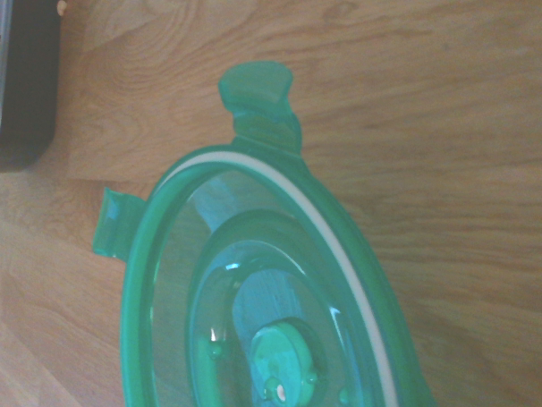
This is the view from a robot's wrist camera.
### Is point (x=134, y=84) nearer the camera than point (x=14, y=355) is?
yep

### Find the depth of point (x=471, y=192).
about 15.1 cm

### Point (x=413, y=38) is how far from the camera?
about 17.2 cm

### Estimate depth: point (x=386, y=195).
about 17.4 cm

